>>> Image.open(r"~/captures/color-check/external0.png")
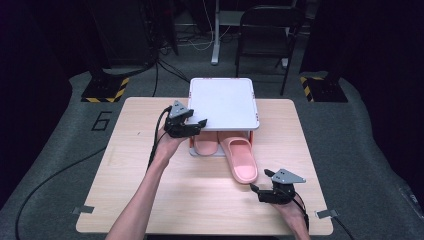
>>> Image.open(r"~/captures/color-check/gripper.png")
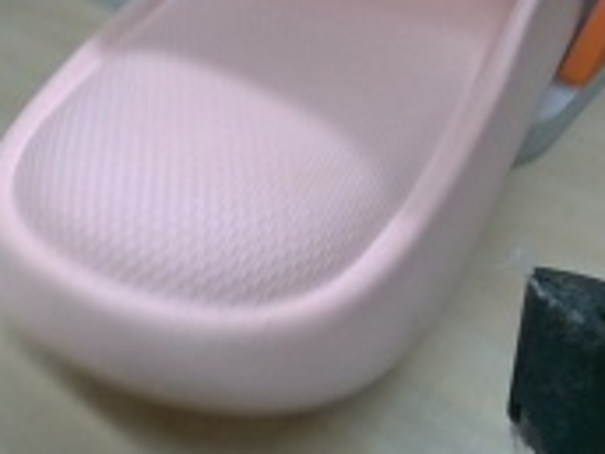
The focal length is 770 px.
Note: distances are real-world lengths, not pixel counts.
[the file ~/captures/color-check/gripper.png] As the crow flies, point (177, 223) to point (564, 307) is 6.7 cm.
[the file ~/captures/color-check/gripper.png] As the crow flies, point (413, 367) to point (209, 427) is 4.3 cm.
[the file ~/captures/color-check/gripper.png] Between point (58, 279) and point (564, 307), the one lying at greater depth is point (58, 279).
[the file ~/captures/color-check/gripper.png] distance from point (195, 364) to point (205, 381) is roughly 0.4 cm
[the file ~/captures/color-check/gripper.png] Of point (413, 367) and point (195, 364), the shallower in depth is point (195, 364).
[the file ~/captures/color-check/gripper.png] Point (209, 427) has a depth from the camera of 14.1 cm.
